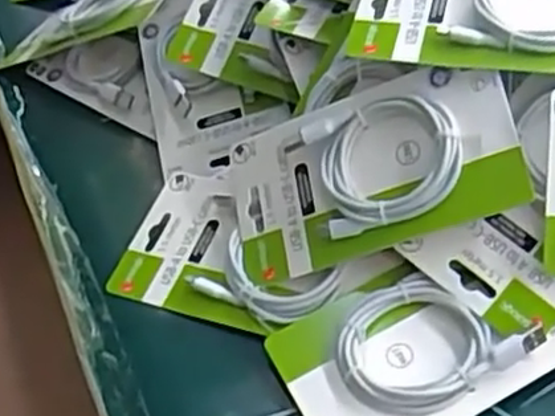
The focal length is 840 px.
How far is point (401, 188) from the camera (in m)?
0.488
